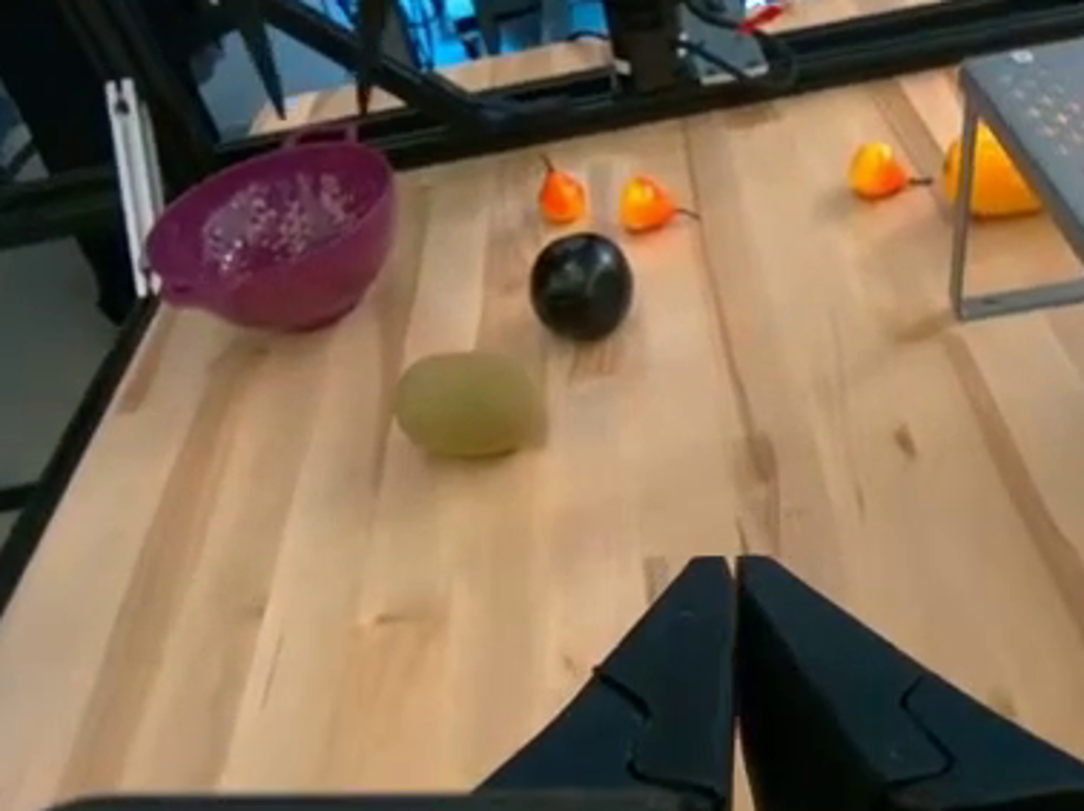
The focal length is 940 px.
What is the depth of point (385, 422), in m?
0.508
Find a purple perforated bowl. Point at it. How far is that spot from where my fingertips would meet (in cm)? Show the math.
Where the fingertips would meet: pixel (752, 608), depth ≈ 10.9 cm
Purple perforated bowl: pixel (293, 279), depth ≈ 52.9 cm
Forward = object depth - fingertip depth = 52.9 - 10.9 = 42.0 cm
Right of the fingertips ≈ -21.9 cm
Down from the fingertips ≈ -11.4 cm
Straight-line distance = sqrt(forward^2 + right^2 + down^2) = sqrt(42.0^2 + (-21.9)^2 + (-11.4)^2) = 48.7 cm
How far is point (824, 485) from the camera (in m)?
0.427
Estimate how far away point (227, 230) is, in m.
0.584
